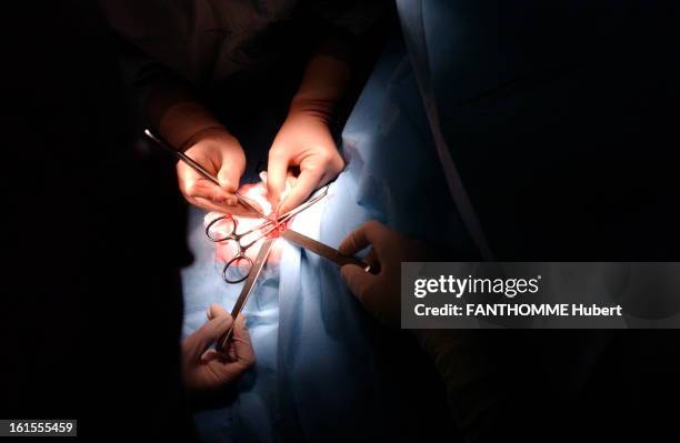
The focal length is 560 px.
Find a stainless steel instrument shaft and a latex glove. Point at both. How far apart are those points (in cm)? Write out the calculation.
Stainless steel instrument shaft: pixel (246, 292), depth ≈ 64.3 cm
Latex glove: pixel (387, 264), depth ≈ 60.2 cm
Offset across the image ≈ 16.2 cm
Depth offset = 64.3 − 60.2 = 4.1 cm
Straight-line distance = √(offset across the image² + depth offset²) = √(16.2² + 4.1²) = 16.7 cm
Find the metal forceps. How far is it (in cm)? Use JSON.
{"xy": [248, 238], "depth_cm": 69.4}
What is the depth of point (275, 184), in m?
0.697
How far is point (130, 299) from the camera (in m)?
0.546
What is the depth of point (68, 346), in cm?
50.1
